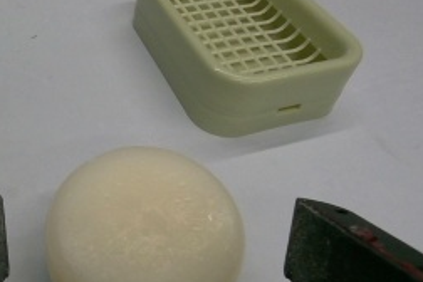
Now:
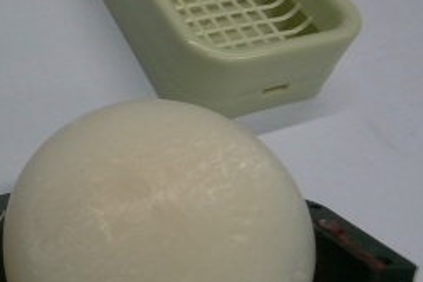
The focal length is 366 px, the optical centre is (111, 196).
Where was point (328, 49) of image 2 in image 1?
[334, 74]
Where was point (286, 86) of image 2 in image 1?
[298, 106]
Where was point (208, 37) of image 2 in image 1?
[230, 66]
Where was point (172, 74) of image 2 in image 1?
[199, 96]
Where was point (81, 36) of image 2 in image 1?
[121, 67]
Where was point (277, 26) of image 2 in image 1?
[290, 56]
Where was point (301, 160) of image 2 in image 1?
[314, 168]
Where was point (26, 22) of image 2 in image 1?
[75, 56]
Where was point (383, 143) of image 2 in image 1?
[389, 155]
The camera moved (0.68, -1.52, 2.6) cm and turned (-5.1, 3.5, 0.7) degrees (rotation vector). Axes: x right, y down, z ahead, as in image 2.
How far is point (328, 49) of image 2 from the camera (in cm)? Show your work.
Match in image 1: (334, 74)
Lens distortion: small
Corrected for the turn = (334, 74) rotated by (5.1, -3.5, -0.7) degrees = (310, 39)
Disparity in x = 310 - 328 = -18 px
Pixels from centre = 310 - 111 = 199 px
Depth = (focal length * move right - pixels from centre * move ahead) / disparity = (366 * 0.68 - 199 * 2.6) / (-18) = (248.88 - 517.4) / (-18) = -268.52 / (-18) = 14.9 cm
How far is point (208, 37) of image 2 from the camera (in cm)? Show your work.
Match in image 1: (230, 66)
Lens distortion: small
Corrected for the turn = (230, 66) rotated by (5.1, -3.5, -0.7) degrees = (208, 29)
Disparity in y = 29 - 37 = -8 px, too small to triangulate
Estimated depth ~ 16.1 cm
